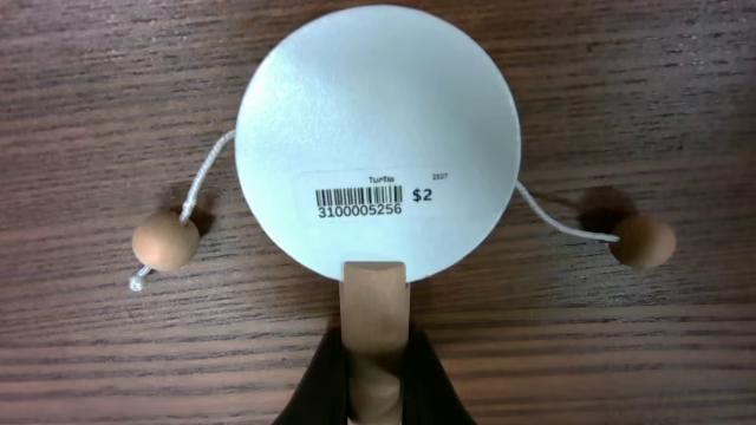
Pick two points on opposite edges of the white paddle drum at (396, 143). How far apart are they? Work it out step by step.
Physical span ≈ 4.7 cm
Edges: (236, 138), (519, 147)
Span in the image = √((519 − 236)² + (147 − 138)²) = 283 px
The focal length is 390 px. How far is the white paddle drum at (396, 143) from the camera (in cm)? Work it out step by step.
Distance from the camera = focal length × physical span / span in the image = 390 × 4.7 / 283 = 6.5 cm
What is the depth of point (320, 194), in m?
0.067
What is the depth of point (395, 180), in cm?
6.7
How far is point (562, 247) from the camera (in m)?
0.090
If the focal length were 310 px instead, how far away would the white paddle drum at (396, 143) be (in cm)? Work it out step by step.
Distance from the camera = focal length × physical span / span in the image = 310 × 4.7 / 283 = 5.1 cm
